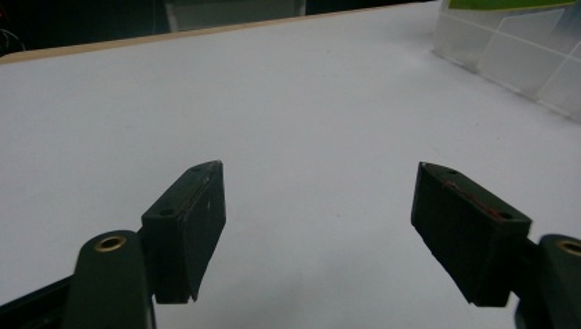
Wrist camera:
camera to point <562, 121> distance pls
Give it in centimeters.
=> about 29.6 centimeters
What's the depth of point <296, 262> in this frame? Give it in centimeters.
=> about 16.7 centimeters
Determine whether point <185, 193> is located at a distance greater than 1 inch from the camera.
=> yes
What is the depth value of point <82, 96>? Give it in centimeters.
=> about 27.9 centimeters
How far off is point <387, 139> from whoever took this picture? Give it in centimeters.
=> about 25.6 centimeters
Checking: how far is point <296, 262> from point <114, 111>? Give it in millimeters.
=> about 214 millimeters
